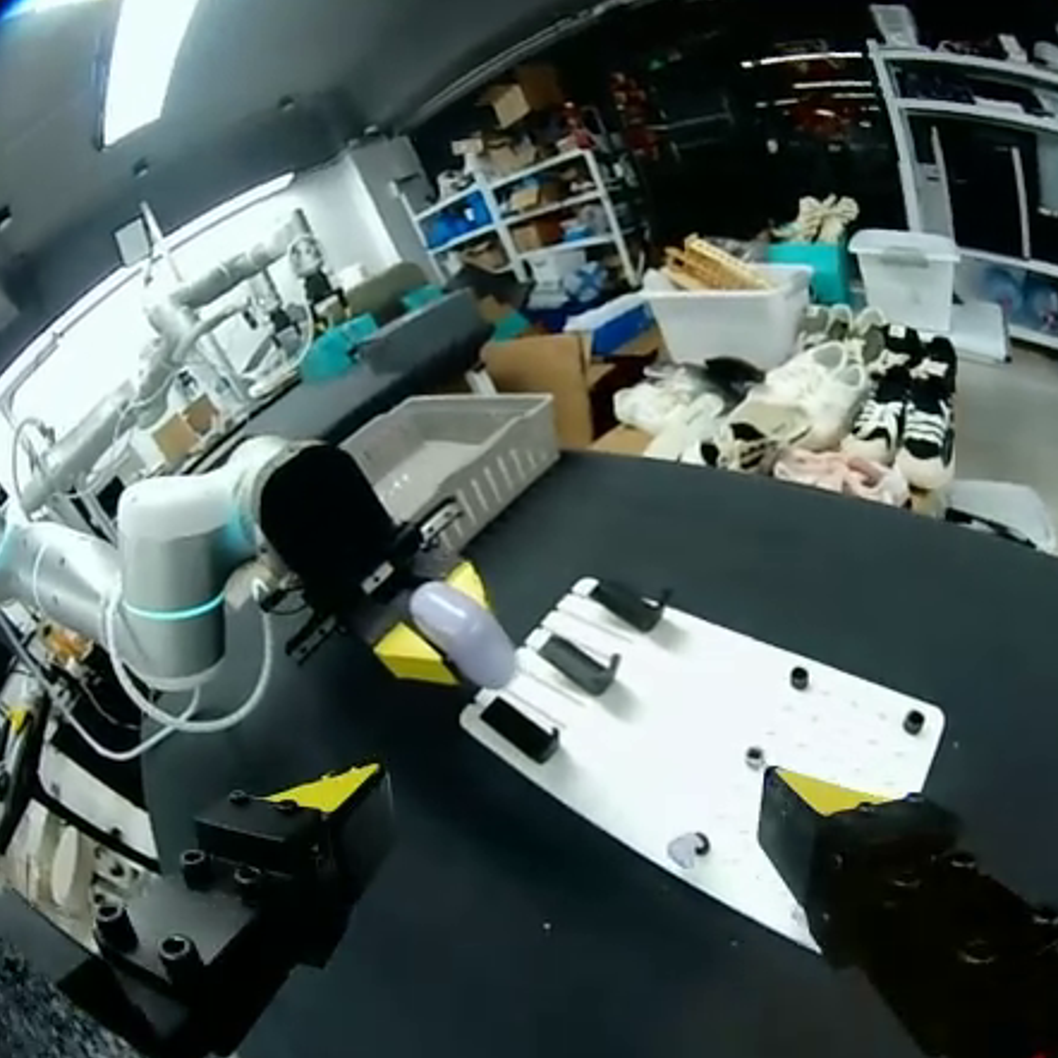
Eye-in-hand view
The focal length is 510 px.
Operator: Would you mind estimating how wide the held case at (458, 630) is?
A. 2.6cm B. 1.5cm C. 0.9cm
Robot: A
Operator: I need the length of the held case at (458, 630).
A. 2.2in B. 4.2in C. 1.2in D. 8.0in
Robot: A
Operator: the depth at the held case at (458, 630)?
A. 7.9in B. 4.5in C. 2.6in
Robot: A
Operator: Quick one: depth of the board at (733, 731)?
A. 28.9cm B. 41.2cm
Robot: A
